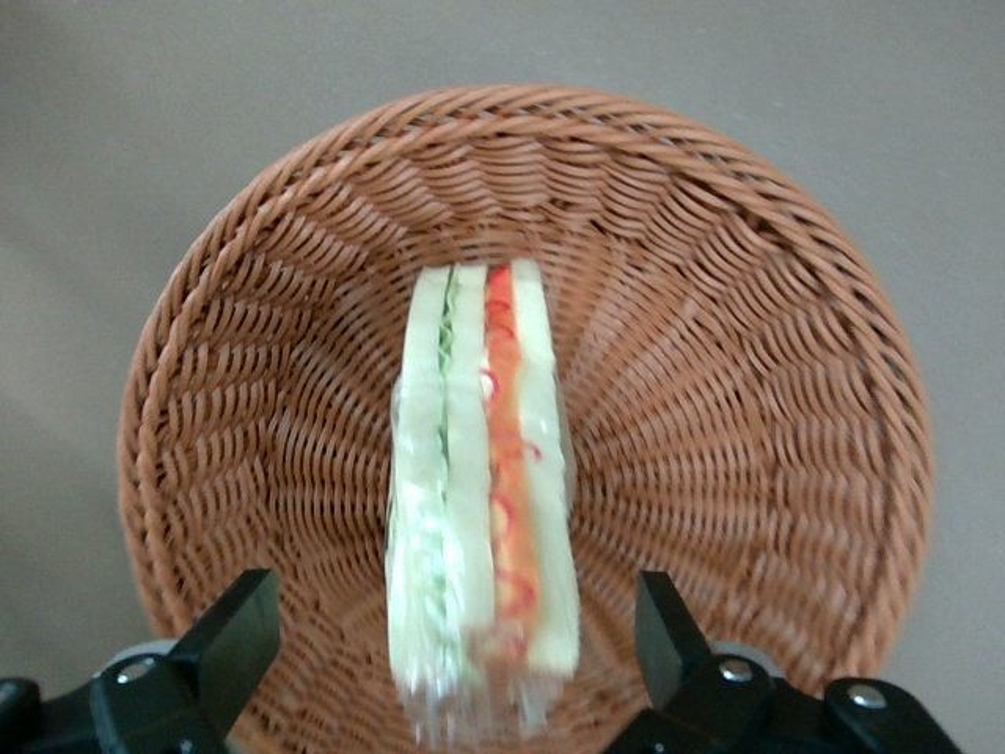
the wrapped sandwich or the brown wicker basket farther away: the brown wicker basket
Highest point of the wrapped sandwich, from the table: 5.4 in
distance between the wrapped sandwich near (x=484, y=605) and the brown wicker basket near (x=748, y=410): 6.1 in
